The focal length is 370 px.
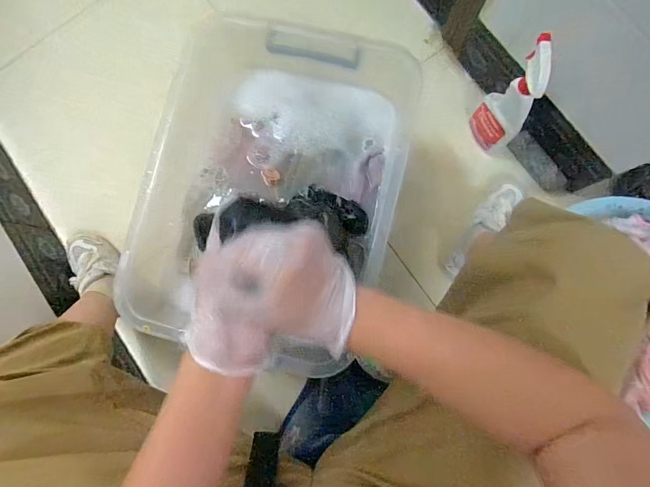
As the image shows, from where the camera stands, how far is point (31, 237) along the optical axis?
0.78 meters

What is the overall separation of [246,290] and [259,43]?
508 millimetres

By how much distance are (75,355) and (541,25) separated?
0.85 metres

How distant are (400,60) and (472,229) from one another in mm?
341

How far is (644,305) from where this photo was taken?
30.9 cm

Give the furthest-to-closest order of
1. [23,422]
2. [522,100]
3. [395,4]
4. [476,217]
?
[395,4] → [476,217] → [522,100] → [23,422]

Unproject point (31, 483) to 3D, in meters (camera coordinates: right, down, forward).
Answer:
(-0.303, 0.248, 0.382)

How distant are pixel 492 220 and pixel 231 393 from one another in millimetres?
584

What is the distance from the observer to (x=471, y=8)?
70.8 centimetres

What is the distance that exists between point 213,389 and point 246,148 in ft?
1.44

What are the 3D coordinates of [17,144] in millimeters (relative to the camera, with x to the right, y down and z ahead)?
(-742, -238, 894)

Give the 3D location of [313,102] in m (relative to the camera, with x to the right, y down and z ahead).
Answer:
(-0.019, -0.233, 0.610)

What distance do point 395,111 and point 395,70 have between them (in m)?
0.06

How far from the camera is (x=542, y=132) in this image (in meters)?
0.73

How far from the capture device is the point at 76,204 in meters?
0.86

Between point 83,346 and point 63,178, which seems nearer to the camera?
point 83,346

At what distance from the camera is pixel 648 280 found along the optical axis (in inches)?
12.10

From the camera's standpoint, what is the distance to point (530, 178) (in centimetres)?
78.9

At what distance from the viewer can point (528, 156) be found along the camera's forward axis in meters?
0.77

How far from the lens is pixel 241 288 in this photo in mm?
262

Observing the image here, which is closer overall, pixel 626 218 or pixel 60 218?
pixel 626 218

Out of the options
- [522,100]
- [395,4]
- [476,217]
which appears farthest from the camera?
[395,4]

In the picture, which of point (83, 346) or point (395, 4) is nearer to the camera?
point (83, 346)
